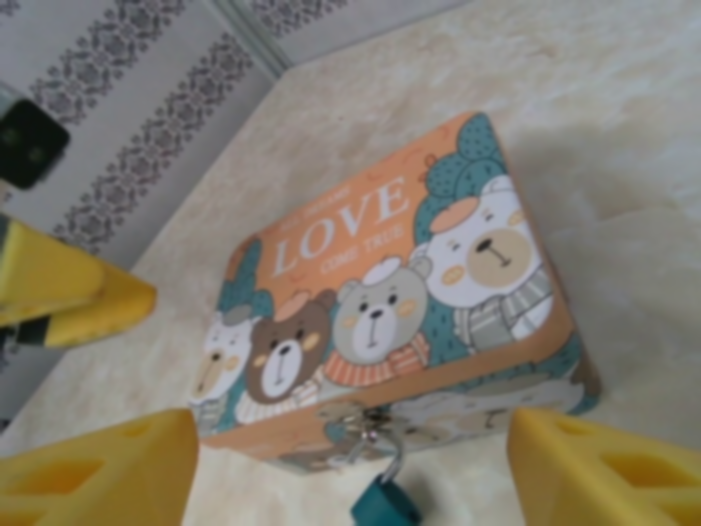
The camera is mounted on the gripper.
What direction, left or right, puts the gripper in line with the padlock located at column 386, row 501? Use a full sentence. To grasp the padlock located at column 386, row 501, the jaws have to slide right.
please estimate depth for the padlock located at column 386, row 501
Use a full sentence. The range from the camera to the padlock located at column 386, row 501 is 17.4 cm.
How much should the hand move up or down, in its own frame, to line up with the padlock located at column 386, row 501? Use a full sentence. To bring the jaws onto the padlock located at column 386, row 501 vertically in the wrist view, the gripper should travel 8.9 cm down.
